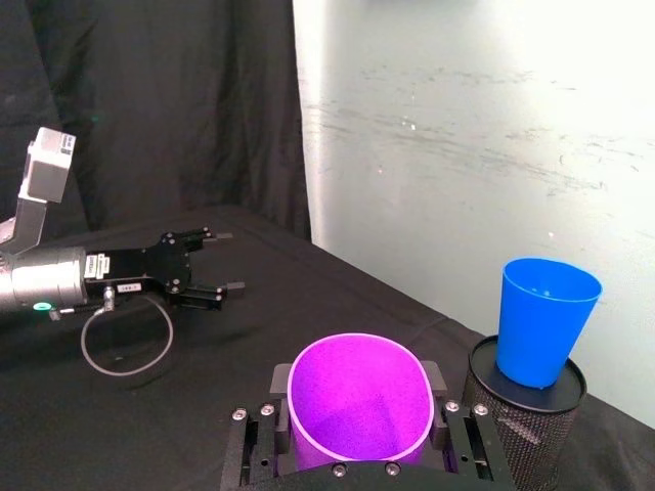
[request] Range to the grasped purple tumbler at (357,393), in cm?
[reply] approx. 16.7cm
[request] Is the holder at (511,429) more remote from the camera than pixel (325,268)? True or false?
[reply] false
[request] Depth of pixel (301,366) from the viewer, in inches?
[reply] approx. 6.1in
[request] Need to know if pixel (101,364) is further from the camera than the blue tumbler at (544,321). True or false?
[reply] true
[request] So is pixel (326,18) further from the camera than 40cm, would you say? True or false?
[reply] true
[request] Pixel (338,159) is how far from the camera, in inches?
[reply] approx. 41.9in
